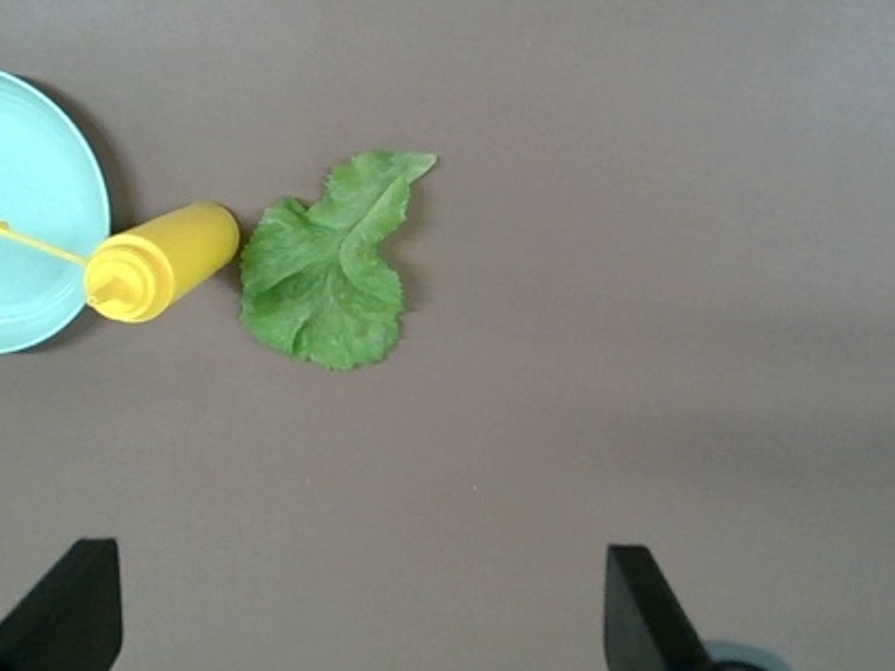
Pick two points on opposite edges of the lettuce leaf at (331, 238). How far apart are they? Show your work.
Actual size ~ 14.2 cm
Endpoints: (307, 360), (348, 160)
Size in the image = sqrt((348 - 307)**2 + (360 - 160)**2) = 204 px
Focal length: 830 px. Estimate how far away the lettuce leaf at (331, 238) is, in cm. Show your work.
Distance = focal length * actual size / size in the image = 830 * 14.2 / 204 = 57.8 cm
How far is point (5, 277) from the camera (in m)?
0.575
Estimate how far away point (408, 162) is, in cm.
54.5
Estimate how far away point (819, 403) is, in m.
0.563
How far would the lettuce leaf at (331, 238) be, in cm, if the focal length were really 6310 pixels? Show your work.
Distance = focal length * actual size / size in the image = 6310 * 14.2 / 204 = 439.2 cm
